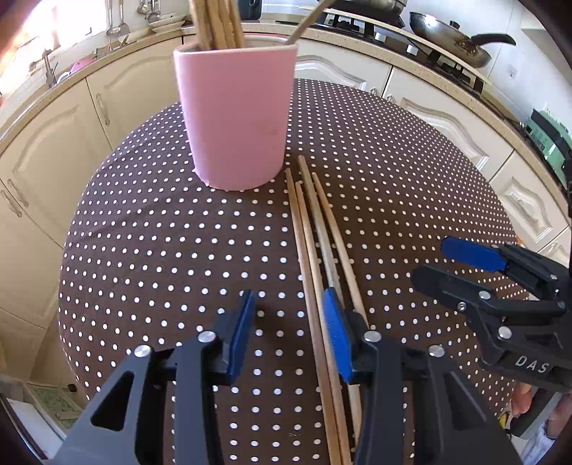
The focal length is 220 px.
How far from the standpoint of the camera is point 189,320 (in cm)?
11.5

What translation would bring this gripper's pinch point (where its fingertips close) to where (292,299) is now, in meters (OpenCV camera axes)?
(0.003, 0.002, 0.000)

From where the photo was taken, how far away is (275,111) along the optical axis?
0.120m

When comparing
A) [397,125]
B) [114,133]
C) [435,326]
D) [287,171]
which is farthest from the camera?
[114,133]

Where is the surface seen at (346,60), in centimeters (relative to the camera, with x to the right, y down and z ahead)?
(15.4, -46.4, 41.5)

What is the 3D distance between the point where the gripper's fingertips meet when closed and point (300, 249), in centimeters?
3.3

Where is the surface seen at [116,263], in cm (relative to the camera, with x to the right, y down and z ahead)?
(-12.3, 1.7, 12.2)

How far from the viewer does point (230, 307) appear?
4.87 inches

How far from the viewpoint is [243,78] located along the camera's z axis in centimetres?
8.8

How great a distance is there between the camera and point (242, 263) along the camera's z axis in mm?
138

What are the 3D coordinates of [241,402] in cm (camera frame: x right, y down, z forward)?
(-2.6, 9.1, 9.6)

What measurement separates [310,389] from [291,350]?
0.088 feet

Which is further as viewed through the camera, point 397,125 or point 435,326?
point 397,125

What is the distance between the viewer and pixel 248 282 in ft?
0.436

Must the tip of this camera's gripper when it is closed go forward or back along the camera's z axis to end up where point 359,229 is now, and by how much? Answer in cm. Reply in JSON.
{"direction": "forward", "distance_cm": 3.1}

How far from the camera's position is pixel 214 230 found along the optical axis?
0.147 meters

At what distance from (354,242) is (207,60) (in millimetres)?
149

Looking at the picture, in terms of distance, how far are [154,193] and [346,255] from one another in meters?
0.158

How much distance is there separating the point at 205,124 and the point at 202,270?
9.1 centimetres

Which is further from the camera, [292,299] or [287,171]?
[287,171]

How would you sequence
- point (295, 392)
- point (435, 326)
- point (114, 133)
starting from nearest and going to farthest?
point (295, 392) → point (435, 326) → point (114, 133)

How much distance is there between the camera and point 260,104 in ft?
0.353

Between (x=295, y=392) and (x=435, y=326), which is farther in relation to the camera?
(x=435, y=326)

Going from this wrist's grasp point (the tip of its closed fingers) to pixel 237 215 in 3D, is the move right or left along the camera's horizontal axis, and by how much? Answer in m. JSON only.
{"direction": "left", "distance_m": 0.035}

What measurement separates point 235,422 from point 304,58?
28.45 inches

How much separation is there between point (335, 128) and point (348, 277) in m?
0.182

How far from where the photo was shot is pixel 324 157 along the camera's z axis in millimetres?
199
